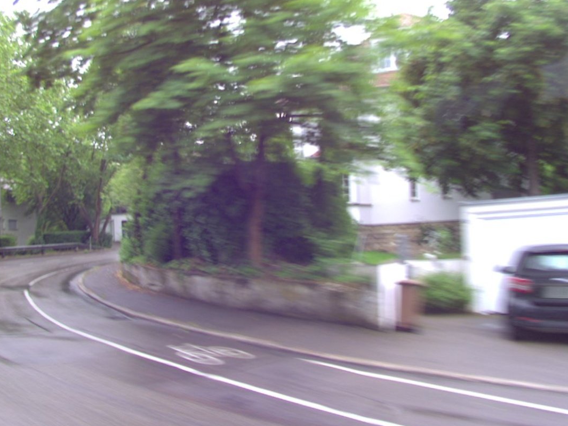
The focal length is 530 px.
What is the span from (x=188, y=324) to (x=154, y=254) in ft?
18.2

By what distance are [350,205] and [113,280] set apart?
29.5 ft

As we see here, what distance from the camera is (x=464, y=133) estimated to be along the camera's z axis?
18499mm

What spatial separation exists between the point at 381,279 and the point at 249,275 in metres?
3.02

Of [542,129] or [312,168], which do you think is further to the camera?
[542,129]

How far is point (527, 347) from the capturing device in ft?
28.0

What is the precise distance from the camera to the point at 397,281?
1004 centimetres

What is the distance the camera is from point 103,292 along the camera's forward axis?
15603mm

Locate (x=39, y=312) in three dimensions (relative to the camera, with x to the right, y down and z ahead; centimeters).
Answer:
(-590, 233, 1210)

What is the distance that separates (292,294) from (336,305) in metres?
1.04

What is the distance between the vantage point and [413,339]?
29.0 ft

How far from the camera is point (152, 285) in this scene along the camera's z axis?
1541 centimetres

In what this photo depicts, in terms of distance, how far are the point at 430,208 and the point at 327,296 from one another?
51.1ft

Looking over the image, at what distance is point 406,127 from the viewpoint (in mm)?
11214

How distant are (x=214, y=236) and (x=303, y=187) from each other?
269 centimetres

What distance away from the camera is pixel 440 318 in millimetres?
11769

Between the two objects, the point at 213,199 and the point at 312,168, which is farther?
the point at 312,168

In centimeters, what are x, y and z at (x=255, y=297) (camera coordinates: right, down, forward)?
(-64, 177, 1145)

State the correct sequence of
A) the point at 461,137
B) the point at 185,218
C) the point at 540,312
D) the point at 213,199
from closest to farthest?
1. the point at 540,312
2. the point at 213,199
3. the point at 185,218
4. the point at 461,137

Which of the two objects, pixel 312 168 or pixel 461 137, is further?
pixel 461 137

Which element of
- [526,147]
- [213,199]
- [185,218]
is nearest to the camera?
[213,199]

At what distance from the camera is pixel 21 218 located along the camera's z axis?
186 feet

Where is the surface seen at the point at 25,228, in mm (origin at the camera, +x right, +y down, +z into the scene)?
(-29405, 1675, 57227)
